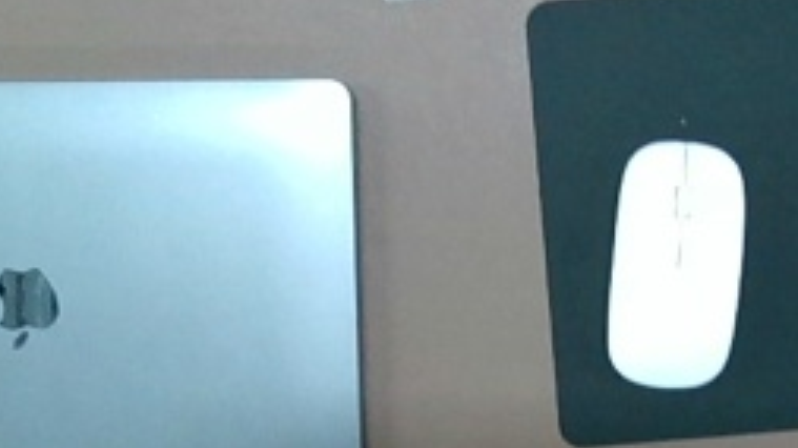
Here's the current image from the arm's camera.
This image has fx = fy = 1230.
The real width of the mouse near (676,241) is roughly 2.3 inches.
